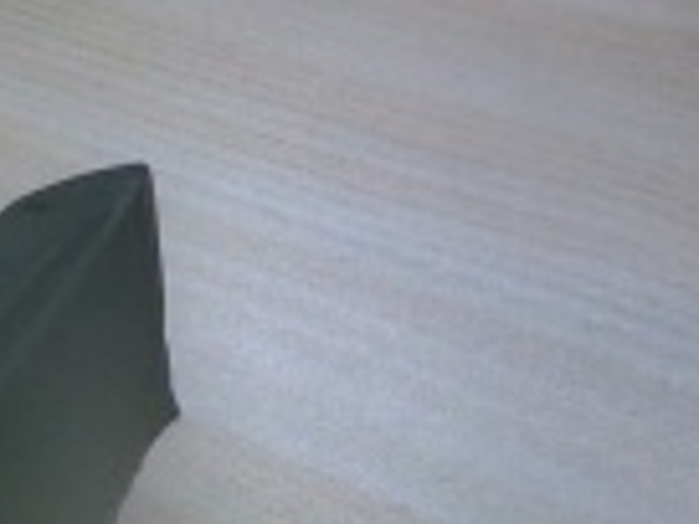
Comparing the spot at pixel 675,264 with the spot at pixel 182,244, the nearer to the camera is the spot at pixel 675,264.
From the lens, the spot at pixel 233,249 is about 0.171 m away.
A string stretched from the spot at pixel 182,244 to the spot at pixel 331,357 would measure 0.032 m.
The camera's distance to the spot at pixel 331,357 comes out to 0.159 m.
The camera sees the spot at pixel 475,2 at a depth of 0.178 m.
